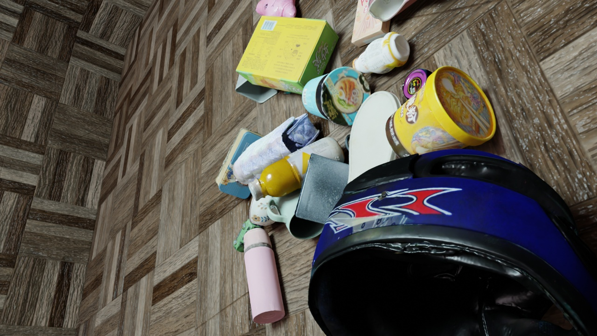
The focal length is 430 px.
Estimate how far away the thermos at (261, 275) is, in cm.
91.7
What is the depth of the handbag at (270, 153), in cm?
94.2
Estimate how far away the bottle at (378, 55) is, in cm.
79.2
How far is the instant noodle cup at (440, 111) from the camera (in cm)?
62.1
